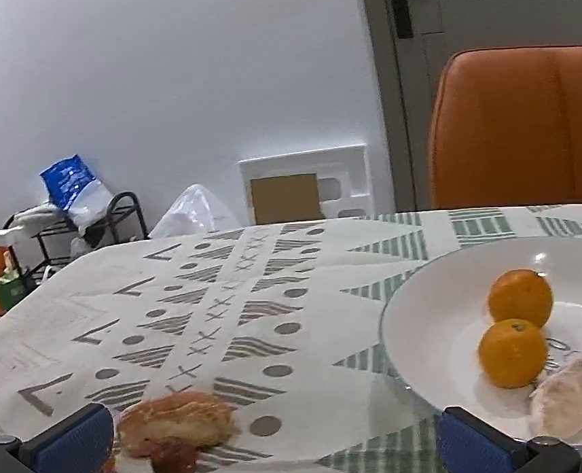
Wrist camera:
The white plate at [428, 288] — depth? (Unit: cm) Roughly 31.8 cm
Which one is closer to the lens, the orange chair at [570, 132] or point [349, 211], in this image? The orange chair at [570, 132]
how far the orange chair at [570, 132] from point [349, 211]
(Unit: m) Roughly 1.118 m
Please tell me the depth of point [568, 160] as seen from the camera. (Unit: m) Roughly 0.685 m
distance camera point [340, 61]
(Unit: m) Roughly 1.614 m
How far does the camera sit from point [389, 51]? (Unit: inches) Roughly 61.5 in
